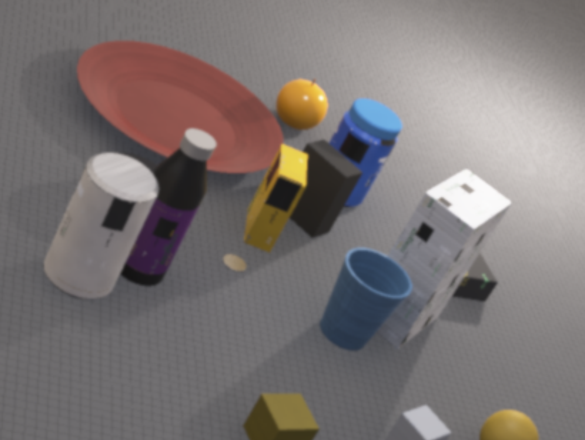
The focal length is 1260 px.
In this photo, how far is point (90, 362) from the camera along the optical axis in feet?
3.538

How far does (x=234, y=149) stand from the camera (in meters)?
1.463

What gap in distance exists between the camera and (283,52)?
1.748m

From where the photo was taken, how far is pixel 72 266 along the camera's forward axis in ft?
3.661

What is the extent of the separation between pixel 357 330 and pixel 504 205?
202mm

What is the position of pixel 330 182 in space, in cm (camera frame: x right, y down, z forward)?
(4.1, -4.1, 136.0)

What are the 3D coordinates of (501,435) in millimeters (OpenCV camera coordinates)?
(196, 201, 1174)

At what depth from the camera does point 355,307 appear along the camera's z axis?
1.217m

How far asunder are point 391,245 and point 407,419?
34.7 centimetres

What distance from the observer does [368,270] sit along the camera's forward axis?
1.267 metres

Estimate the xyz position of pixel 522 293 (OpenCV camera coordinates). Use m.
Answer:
(0.276, 0.088, 1.499)

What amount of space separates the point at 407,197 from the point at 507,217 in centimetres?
16.1

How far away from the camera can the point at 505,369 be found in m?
1.350

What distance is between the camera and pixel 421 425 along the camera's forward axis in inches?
45.05

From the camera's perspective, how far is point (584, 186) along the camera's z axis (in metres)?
1.836

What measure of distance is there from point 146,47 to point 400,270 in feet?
1.554

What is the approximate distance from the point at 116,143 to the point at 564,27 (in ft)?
4.238
